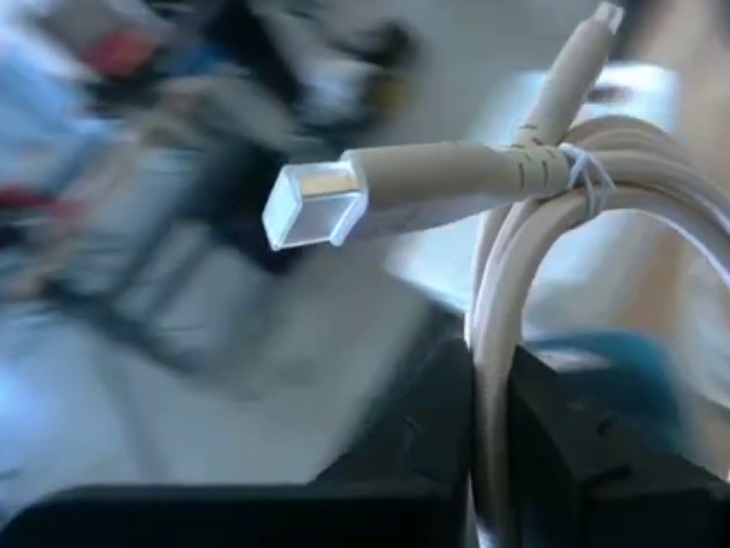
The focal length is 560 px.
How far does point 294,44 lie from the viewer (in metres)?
3.389

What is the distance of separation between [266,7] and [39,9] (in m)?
1.169

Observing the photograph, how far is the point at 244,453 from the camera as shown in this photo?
214.6cm

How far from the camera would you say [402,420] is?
73 millimetres

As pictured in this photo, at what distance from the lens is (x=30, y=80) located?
3.203m

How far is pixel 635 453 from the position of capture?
61mm

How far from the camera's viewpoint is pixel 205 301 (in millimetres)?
2768

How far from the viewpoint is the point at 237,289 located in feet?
9.115

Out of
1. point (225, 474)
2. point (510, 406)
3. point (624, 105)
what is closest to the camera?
point (510, 406)

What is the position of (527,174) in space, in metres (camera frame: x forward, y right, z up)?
(0.097, 0.029, 0.018)

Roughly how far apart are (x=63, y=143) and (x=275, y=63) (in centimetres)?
122.4

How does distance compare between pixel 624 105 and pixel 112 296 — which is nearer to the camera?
pixel 624 105

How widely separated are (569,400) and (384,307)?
2.053m

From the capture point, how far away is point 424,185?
9.0cm

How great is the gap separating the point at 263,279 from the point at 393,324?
0.976m

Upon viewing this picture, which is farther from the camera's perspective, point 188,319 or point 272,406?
point 188,319

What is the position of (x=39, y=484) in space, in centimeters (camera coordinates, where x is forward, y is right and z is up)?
(310.0, -166.5, -108.4)
